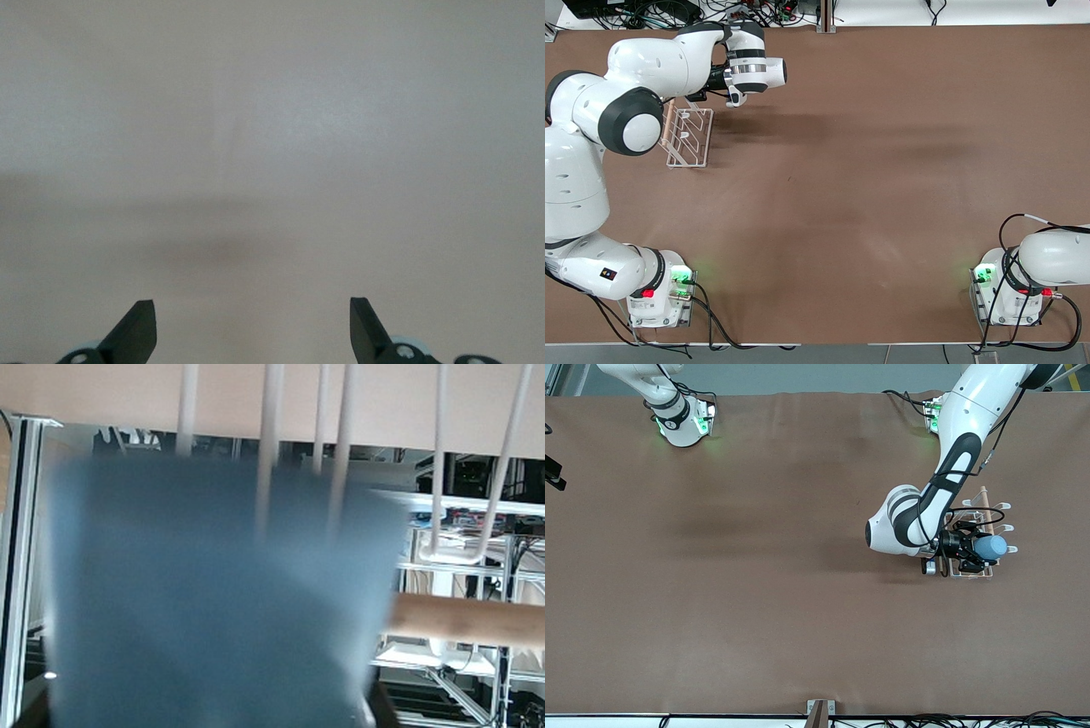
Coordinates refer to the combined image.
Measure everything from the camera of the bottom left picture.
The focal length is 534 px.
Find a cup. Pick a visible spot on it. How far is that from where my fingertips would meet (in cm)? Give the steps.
Where the fingertips would meet: at (215, 716), depth: about 16.4 cm
Cup: at (219, 649), depth: about 9.9 cm
Forward = object depth - fingertip depth = 9.9 - 16.4 = -6.5 cm
Right of the fingertips: about 0.5 cm
Down from the fingertips: about -3.8 cm
Total distance = sqrt(forward^2 + right^2 + down^2) = sqrt((-6.5)^2 + 0.5^2 + (-3.8)^2) = 7.5 cm
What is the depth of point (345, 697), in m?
0.108
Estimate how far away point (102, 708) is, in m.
0.104
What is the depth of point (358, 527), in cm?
9.7
